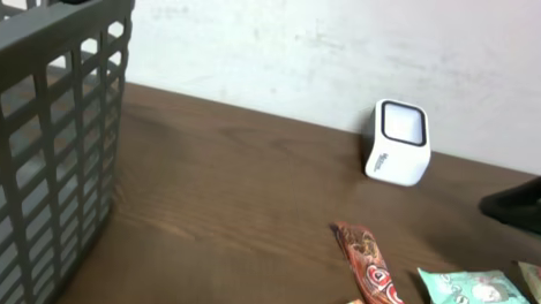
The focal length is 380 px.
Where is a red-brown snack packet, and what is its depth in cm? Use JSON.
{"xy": [358, 243], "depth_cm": 44.9}
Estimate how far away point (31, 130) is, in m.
0.208
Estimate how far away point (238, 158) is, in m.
0.565
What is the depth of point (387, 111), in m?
0.583
